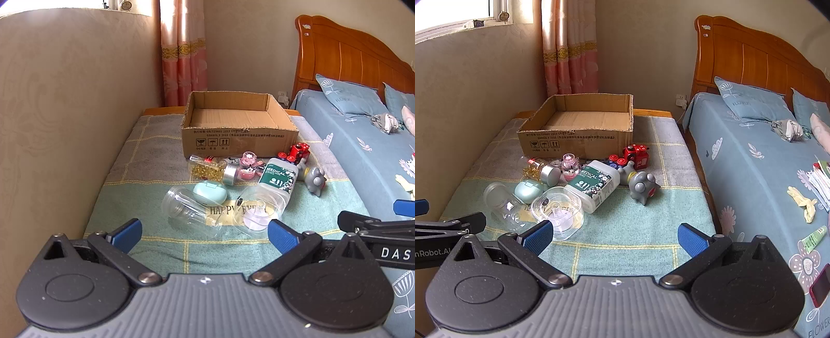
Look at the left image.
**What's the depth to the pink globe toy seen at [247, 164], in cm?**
I'd estimate 36.3 centimeters.

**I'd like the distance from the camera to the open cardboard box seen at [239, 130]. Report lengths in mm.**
The camera is 378 millimeters from the open cardboard box seen at [239, 130].

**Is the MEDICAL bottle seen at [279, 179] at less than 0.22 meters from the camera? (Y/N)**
N.

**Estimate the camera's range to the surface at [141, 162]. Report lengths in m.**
Somewhere near 0.416 meters.

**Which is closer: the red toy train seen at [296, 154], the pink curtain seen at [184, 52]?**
Should be the red toy train.

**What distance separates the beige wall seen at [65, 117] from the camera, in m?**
It's about 0.241 meters away.

